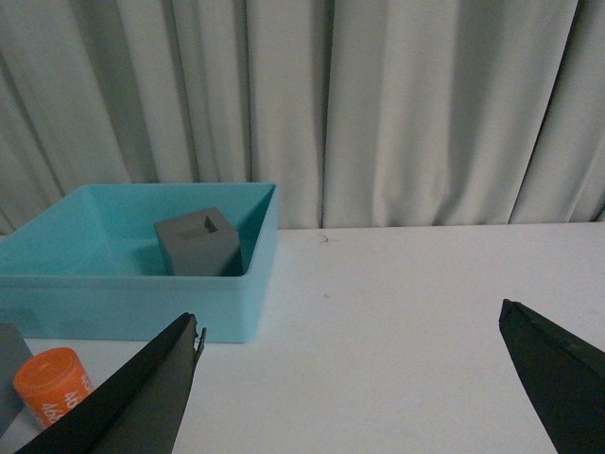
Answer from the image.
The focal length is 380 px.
Which horizontal direction does the orange cylinder take toward the square-recess gray cube near 198,241 in this image, right or left?
right
In comparison to the orange cylinder, how is the square-recess gray cube near 198,241 placed relative to the camera: closer or farther?
farther
To reach the square-recess gray cube near 198,241 in this image, which way should the orange cylinder go vertically?
up
